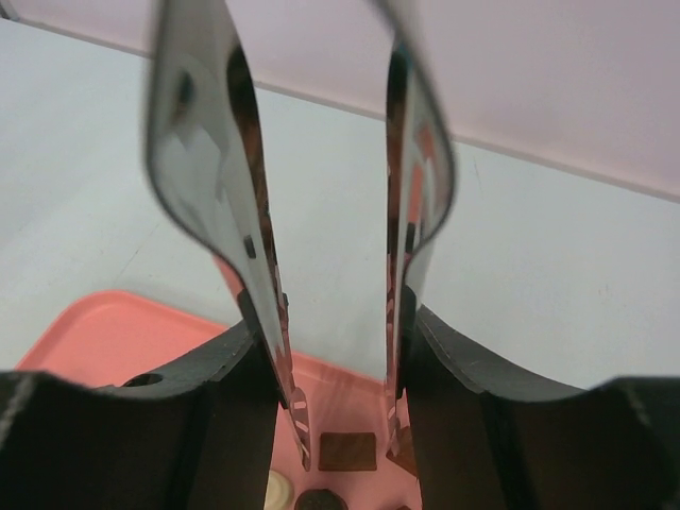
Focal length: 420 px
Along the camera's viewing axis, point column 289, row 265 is 0.342 m out.
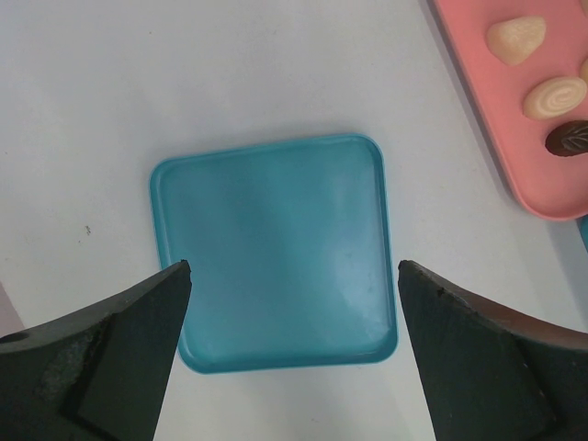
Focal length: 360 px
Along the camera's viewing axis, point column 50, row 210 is 0.308 m out.
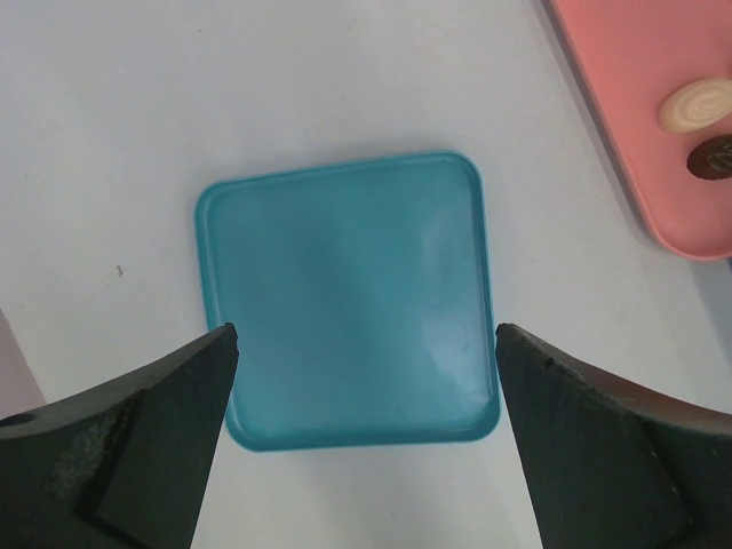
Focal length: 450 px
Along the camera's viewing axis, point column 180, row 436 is 0.105 m out.
